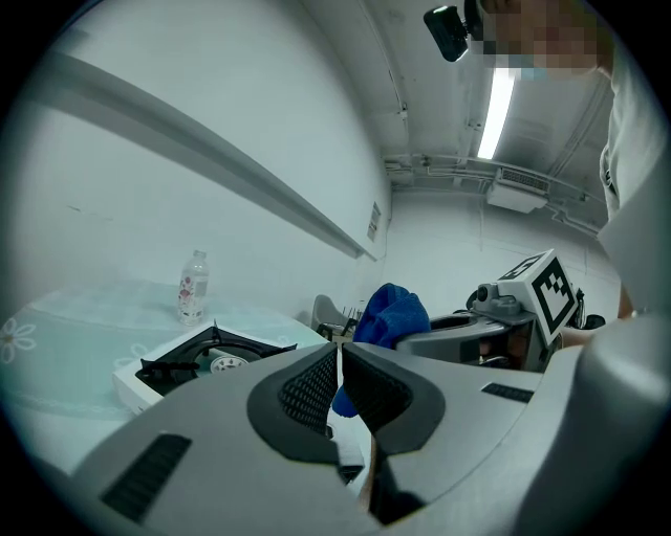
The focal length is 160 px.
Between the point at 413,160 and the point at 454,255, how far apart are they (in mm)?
1722

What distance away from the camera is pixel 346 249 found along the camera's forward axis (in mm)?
2081

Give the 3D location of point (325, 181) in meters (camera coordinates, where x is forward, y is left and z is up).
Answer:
(1.210, 0.094, 0.702)

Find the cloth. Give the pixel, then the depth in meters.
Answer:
(391,315), 0.135 meters

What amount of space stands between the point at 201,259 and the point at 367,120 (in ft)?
7.822

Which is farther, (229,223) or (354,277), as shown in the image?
(354,277)

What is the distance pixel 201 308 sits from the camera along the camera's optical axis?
404 millimetres

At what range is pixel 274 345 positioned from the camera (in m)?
0.314

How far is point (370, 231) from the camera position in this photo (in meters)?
2.317

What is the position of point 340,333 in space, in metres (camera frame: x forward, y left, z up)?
(1.542, -0.033, -0.685)

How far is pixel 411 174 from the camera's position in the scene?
2.445m

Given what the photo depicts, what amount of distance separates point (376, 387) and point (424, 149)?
117.40 inches

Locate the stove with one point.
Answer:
(198, 363)

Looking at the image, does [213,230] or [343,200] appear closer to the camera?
[213,230]

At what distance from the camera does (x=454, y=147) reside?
168.2 centimetres

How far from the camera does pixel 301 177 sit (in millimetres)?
988

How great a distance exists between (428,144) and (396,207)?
132.8cm

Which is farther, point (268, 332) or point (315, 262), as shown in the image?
point (315, 262)

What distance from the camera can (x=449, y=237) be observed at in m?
2.444
